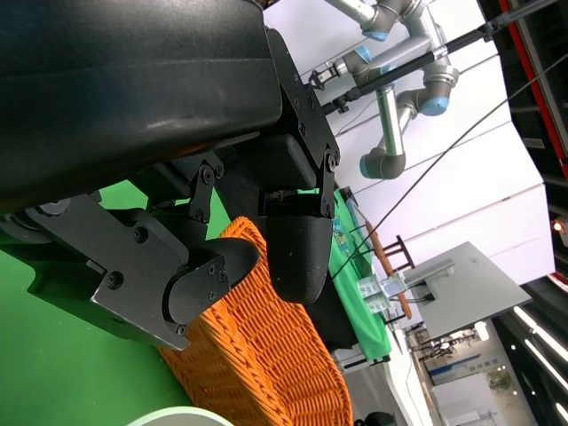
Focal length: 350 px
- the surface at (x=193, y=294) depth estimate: 0.119 m
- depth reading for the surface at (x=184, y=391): 0.311 m
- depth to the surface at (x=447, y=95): 1.513 m
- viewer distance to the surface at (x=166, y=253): 0.109 m
